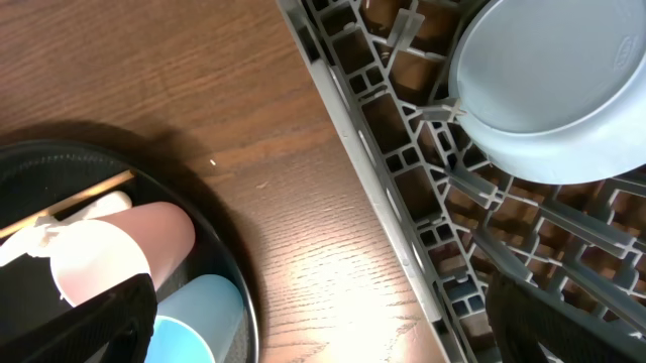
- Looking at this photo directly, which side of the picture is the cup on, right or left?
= left
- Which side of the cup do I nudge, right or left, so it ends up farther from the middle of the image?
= right
